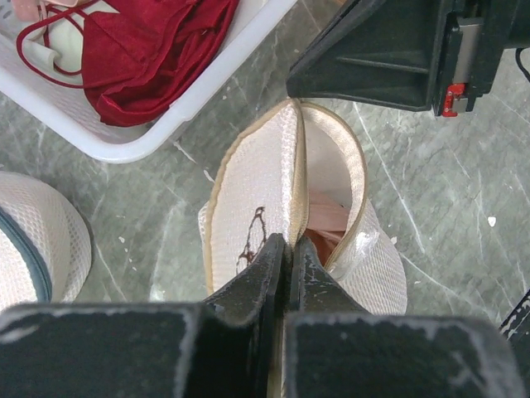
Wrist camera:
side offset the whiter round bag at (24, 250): 0.179 m to the left
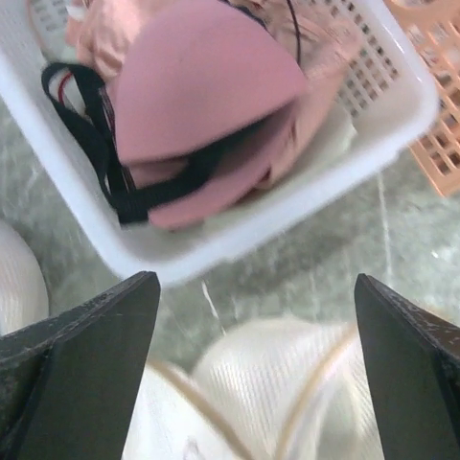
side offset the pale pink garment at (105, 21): 0.116 m to the left
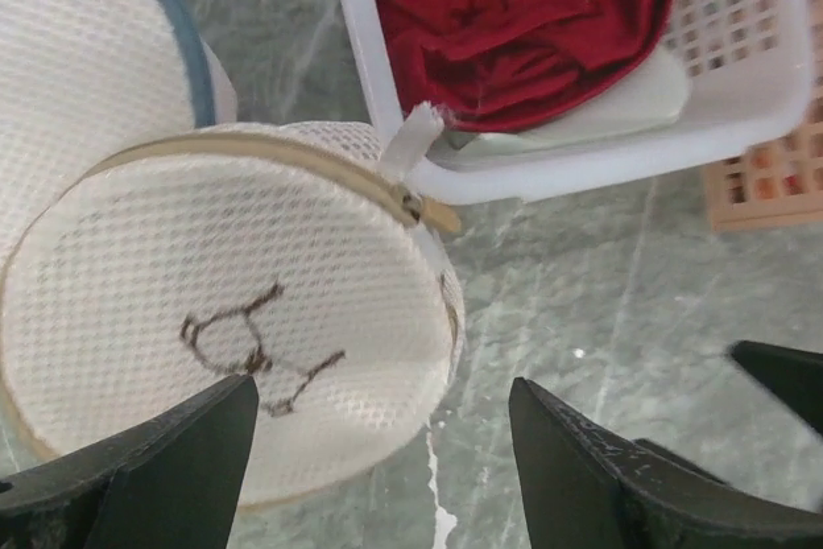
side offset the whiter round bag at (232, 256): 0.048 m to the left
